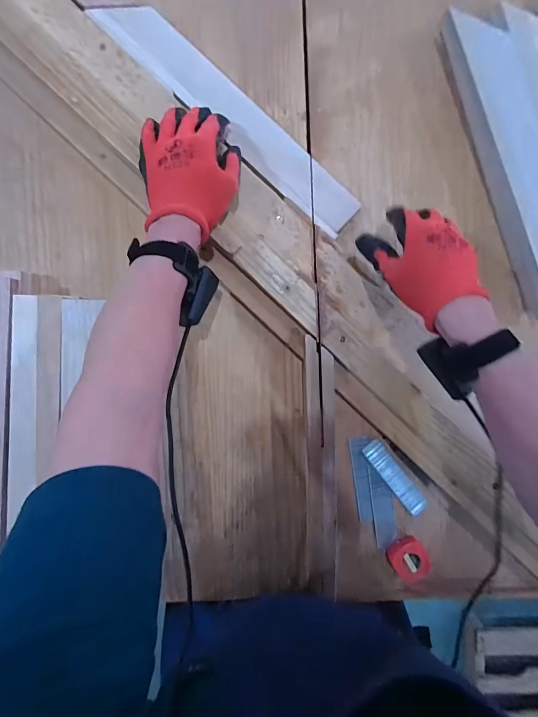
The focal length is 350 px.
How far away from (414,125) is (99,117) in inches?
15.72

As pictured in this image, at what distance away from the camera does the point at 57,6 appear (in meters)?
0.446

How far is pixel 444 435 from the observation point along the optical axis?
1.405 ft

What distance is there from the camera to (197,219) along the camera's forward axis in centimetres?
37.6

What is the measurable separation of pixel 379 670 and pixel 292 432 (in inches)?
13.88

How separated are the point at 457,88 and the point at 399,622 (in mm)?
737

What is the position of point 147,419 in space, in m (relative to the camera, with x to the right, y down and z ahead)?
(-0.094, 0.047, 0.265)

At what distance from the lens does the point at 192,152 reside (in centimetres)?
37.1

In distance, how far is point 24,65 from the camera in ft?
1.370

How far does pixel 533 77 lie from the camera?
42.5 centimetres

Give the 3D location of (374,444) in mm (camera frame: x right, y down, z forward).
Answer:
(143, 117, 467)

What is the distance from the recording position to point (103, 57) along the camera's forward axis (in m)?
0.441

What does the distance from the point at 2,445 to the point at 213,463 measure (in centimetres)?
26.0

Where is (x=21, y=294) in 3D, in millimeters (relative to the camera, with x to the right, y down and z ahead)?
(-308, -79, 429)

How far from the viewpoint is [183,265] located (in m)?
0.344

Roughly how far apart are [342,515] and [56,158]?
0.616 m

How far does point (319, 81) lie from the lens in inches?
18.16

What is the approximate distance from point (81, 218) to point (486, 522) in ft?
2.180
